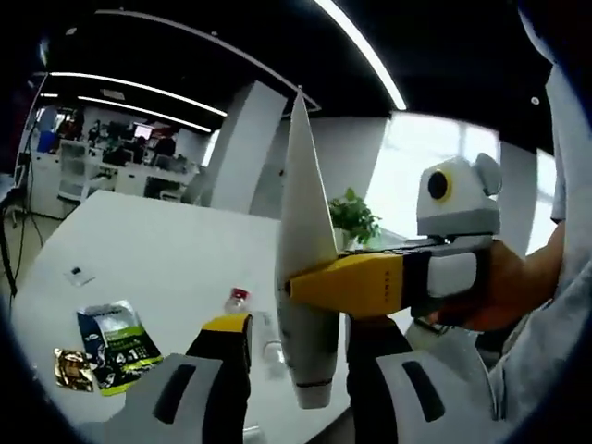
[request] What's the distance from my viewpoint to pixel (x=367, y=314) in feet?
[reply] 0.2 feet
[request] Check whether the distance from the camera to pixel (x=413, y=226) exceeds 12 feet.
[reply] nope
[request] What's the z-distance of pixel (x=325, y=187) from the camera in feet?
[reply] 9.7 feet
[request] which one closer to camera, pixel (x=151, y=120) or pixel (x=271, y=240)?
[reply] pixel (x=271, y=240)
[request] Of the two, pixel (x=349, y=123) and pixel (x=406, y=224), which is closest to the camera?
[reply] pixel (x=406, y=224)
